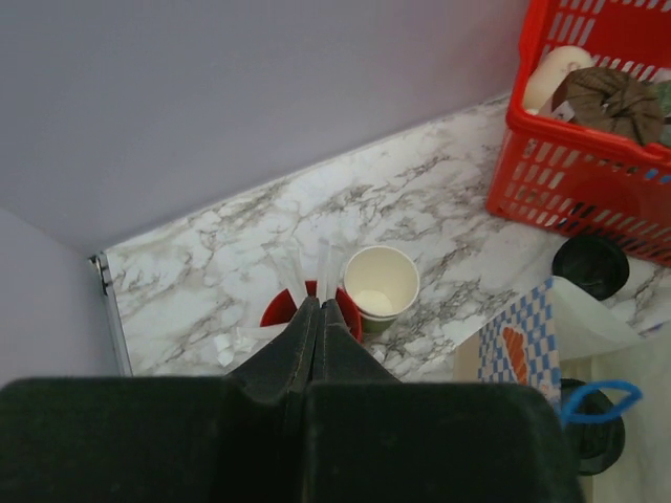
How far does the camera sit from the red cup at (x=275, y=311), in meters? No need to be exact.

0.45 meters

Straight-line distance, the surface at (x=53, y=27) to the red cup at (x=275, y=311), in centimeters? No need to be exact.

34 centimeters

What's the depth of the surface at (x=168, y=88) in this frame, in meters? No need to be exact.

0.48 meters

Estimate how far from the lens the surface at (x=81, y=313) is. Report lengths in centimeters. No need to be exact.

59 centimeters

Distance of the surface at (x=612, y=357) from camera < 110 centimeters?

yes

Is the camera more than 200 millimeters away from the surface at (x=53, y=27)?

yes

